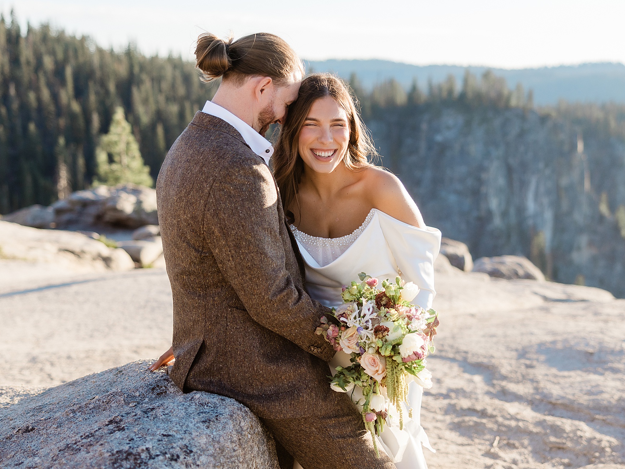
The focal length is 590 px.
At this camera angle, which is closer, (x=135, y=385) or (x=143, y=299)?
(x=135, y=385)

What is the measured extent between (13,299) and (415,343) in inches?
323

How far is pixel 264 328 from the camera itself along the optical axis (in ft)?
8.02

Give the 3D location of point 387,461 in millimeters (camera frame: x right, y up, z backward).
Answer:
(327, -983, -2545)

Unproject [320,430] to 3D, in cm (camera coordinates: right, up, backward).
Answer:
(4, -81, -245)

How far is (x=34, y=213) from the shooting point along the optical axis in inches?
897

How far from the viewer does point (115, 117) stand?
35395mm

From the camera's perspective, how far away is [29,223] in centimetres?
2206

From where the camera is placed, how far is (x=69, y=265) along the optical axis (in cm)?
1273

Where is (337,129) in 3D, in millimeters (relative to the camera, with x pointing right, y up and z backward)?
(130, 534, -3018)

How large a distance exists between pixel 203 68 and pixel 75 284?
26.8 feet

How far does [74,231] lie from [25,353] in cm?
1382

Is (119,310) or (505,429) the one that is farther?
(119,310)

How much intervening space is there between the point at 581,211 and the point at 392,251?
263ft

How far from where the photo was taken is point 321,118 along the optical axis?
2.97 meters

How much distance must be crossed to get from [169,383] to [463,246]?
18.5 metres

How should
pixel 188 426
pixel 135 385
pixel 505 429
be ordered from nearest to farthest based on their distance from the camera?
pixel 188 426, pixel 135 385, pixel 505 429

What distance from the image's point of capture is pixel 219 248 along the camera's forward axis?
224 centimetres

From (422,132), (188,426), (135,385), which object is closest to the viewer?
(188,426)

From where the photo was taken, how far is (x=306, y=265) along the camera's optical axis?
2954mm

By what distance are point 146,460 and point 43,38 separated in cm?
7621

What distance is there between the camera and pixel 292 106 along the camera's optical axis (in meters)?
3.05

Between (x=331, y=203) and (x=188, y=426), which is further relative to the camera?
(x=331, y=203)
